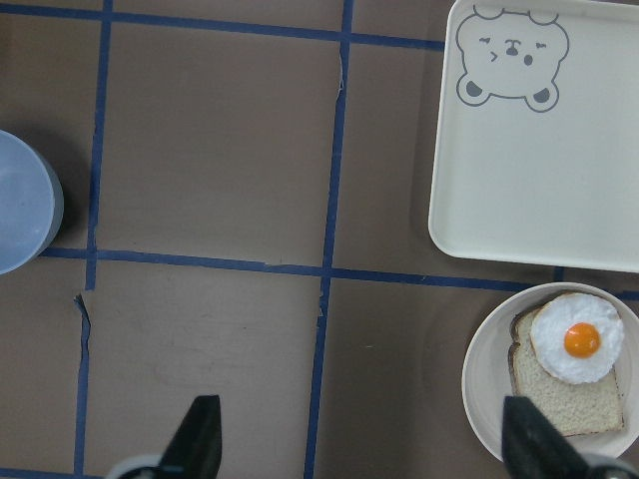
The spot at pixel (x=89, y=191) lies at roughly 47 centimetres from the camera.
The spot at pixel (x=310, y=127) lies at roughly 47 centimetres from the camera.
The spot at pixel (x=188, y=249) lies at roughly 48 centimetres from the camera.
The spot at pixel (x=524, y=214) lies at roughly 48 centimetres from the camera.
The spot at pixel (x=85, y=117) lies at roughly 47 centimetres from the camera.
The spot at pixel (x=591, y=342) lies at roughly 45 centimetres from the camera.
